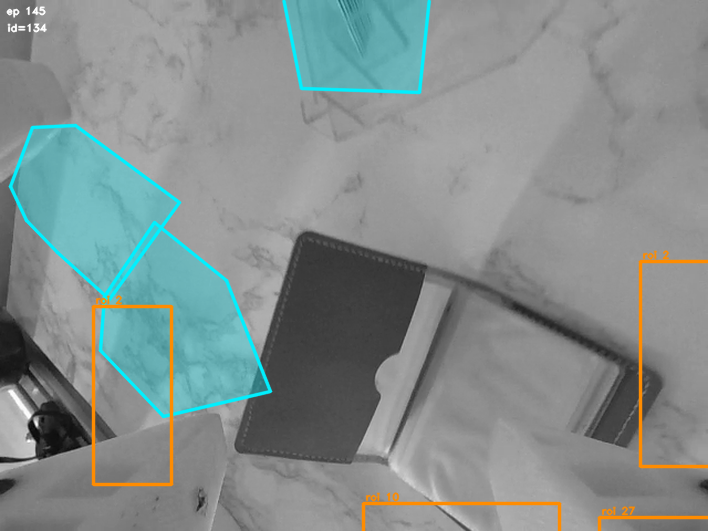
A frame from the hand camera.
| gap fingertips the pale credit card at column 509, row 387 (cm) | 10.9 |
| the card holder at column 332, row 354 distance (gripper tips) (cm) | 9.1 |
